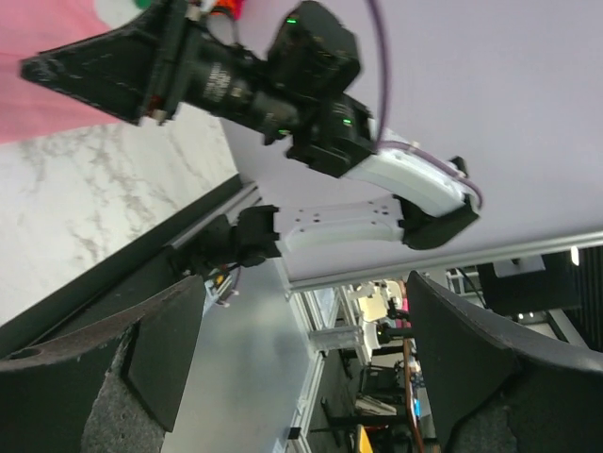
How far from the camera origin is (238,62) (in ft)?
1.000

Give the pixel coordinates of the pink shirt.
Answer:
(38, 85)

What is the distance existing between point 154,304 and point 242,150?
0.820 metres

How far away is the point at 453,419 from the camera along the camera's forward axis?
0.330 ft

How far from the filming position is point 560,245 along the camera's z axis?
0.800m

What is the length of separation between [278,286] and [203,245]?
35.2cm

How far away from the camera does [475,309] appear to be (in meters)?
0.098

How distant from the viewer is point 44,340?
1.170 feet

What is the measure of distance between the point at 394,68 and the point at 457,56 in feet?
0.393

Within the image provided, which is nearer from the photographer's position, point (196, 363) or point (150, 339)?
point (150, 339)

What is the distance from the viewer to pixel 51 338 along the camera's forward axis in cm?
36.2

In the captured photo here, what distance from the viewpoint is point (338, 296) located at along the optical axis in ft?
4.652

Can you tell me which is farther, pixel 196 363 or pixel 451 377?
pixel 196 363

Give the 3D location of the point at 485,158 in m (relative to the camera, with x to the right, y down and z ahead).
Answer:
(0.377, -0.147, 0.774)

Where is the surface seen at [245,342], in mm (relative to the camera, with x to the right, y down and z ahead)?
(-121, 224, 727)

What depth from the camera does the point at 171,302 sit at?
0.112m

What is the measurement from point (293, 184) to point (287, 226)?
34.9 cm

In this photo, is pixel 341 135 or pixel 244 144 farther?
pixel 244 144
